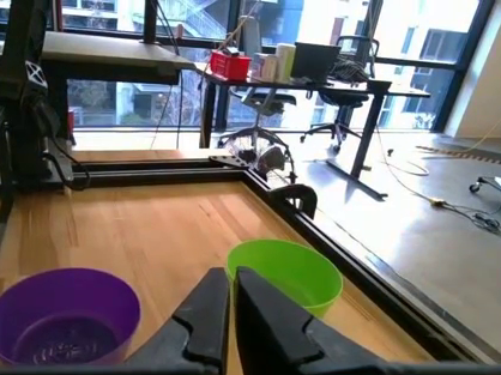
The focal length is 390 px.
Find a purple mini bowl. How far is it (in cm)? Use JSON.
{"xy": [62, 319], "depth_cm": 36.0}
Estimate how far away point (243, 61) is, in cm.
227.8
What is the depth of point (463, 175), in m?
3.68
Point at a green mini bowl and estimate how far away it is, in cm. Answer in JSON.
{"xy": [287, 262], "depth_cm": 44.7}
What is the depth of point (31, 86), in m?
0.55
